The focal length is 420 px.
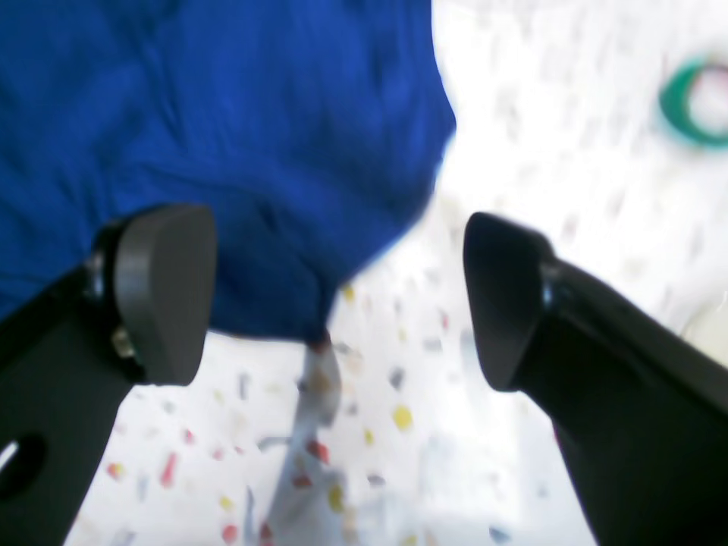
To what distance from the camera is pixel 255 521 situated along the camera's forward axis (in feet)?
0.705

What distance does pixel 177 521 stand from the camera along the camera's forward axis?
8.62 inches

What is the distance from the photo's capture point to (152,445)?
228 mm

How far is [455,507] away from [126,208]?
250mm

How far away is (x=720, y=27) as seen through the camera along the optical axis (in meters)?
0.231

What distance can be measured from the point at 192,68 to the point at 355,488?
26.5cm

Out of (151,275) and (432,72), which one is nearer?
(151,275)

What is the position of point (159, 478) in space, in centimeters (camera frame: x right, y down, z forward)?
(-11.5, 11.5, 22.4)

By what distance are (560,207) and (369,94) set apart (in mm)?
121

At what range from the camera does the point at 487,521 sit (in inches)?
8.04

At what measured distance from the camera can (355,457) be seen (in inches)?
8.48

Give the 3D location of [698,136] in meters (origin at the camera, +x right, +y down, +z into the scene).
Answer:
(0.168, -0.069, 0.221)

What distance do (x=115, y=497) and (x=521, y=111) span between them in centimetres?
31.3

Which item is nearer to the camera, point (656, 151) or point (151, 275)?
point (151, 275)

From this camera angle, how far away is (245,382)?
22.8 cm

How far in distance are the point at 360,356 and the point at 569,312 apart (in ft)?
0.527

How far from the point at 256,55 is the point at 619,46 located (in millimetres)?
205

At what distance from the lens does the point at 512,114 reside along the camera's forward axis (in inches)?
9.23

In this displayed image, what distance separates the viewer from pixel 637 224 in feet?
0.714

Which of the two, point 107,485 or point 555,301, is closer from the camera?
point 555,301

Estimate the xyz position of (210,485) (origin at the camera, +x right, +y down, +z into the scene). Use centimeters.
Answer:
(-8.4, 11.6, 22.1)
